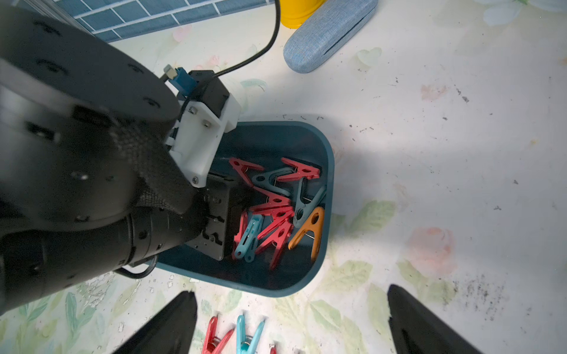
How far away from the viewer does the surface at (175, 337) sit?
Approximately 7.9 cm.

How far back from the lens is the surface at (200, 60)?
Approximately 41.4 cm.

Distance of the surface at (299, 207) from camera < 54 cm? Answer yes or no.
Yes.

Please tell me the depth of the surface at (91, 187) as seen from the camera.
Approximately 8.9 cm.

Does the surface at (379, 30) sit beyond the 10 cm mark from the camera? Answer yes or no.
Yes.

